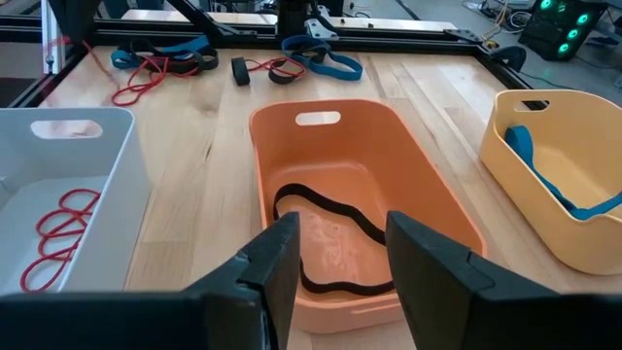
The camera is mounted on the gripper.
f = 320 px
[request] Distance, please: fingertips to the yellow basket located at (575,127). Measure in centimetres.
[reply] 42.2
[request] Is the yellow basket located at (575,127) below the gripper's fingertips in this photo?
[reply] no
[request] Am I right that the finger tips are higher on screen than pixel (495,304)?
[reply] yes
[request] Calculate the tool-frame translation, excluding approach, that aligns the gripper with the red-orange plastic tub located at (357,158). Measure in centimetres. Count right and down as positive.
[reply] 4.2, 5.4
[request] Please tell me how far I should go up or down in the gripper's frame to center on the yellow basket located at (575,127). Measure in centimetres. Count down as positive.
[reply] 2.6
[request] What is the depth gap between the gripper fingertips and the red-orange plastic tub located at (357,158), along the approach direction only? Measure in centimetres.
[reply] 24.5
